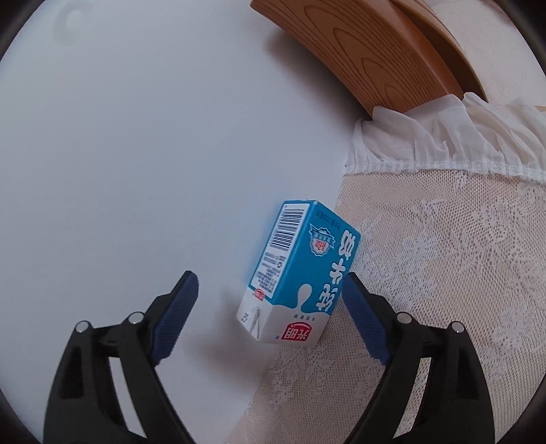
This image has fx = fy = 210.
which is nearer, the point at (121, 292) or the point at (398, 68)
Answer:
the point at (121, 292)
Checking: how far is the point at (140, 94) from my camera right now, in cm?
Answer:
10.2 centimetres
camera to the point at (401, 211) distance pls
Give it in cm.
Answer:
15.3 centimetres
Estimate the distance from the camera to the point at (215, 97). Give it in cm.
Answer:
12.7 centimetres
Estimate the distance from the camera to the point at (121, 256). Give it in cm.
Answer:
10.6 centimetres
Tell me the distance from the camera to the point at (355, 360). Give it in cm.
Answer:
12.9 centimetres
